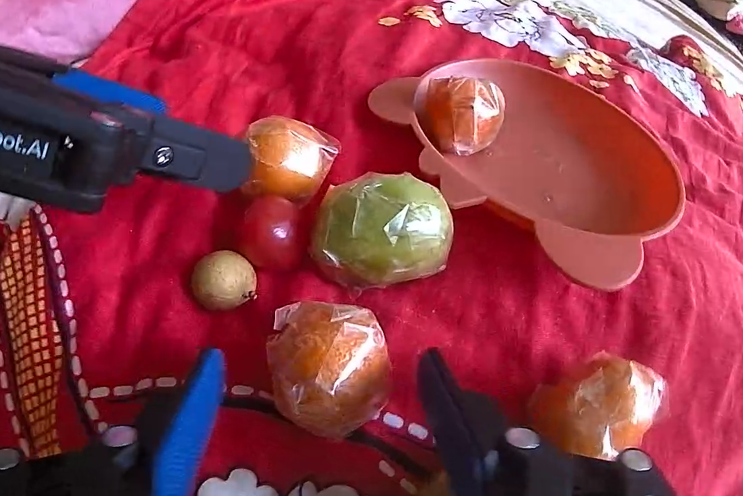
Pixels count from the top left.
Input: If the large wrapped green fruit seen at (381, 228) were laid flat and centered on top of the small brown round fruit seen at (222, 279), would it overhang the edges?
Output: Yes
Input: If the small brown round fruit seen at (222, 279) and the large wrapped green fruit seen at (381, 228) were packed into a tray keeping their left-to-right order from the photo, which end would the large wrapped green fruit seen at (381, 228) go in, left or right?
Output: Right
Input: If the large wrapped green fruit seen at (381, 228) and the small brown round fruit seen at (222, 279) swapped places, on which side of the small brown round fruit seen at (222, 279) would the large wrapped green fruit seen at (381, 228) then be in the image, right or left?
Output: Left
